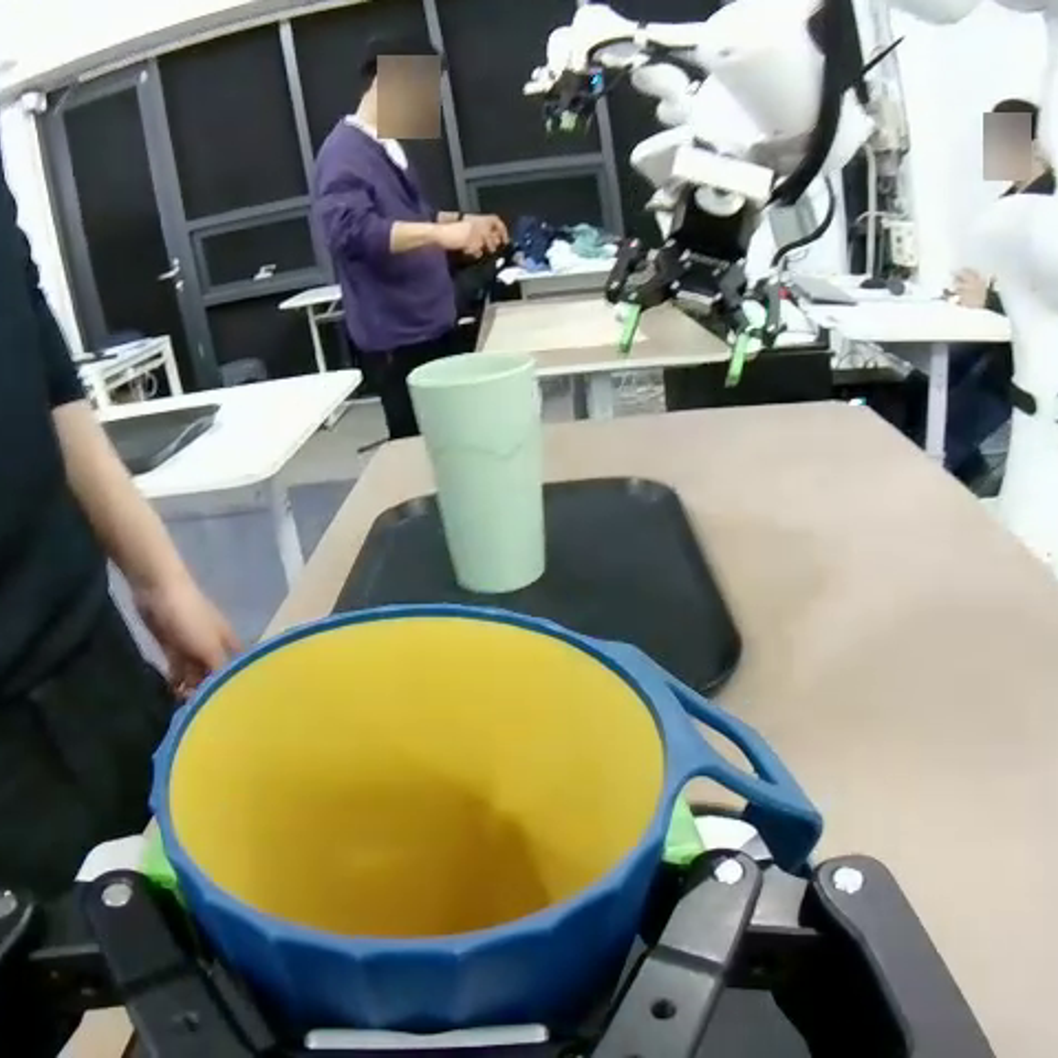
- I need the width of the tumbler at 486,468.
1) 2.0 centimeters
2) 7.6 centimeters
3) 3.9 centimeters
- 2
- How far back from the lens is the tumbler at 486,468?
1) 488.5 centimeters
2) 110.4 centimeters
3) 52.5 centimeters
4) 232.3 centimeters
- 3
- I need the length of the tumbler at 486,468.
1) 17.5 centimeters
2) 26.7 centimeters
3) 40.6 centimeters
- 1
